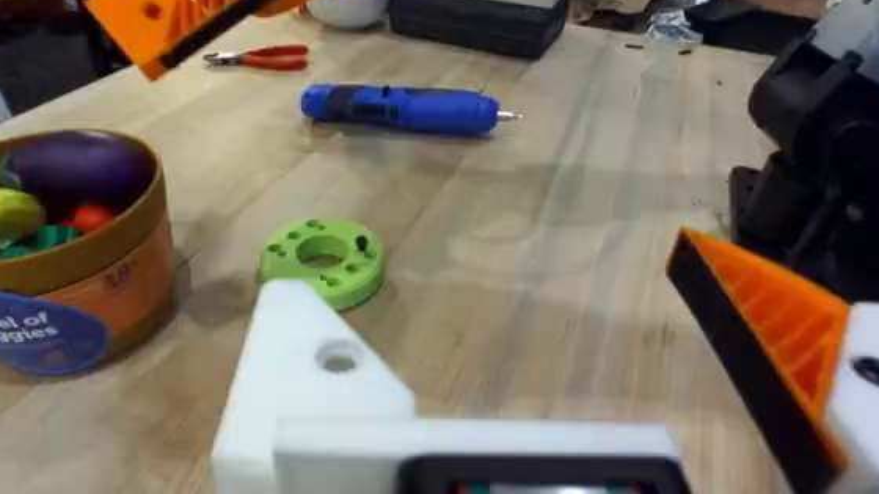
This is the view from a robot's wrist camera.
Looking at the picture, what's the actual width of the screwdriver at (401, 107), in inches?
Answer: That'd be about 1.8 inches.
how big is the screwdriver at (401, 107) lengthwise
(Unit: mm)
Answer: Approximately 235 millimeters.
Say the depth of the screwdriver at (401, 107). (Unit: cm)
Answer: Roughly 57.8 centimeters from the viewpoint.
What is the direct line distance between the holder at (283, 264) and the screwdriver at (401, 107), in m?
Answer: My estimate is 0.245 meters.
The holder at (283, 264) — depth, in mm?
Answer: The holder at (283, 264) sits about 396 millimeters away.
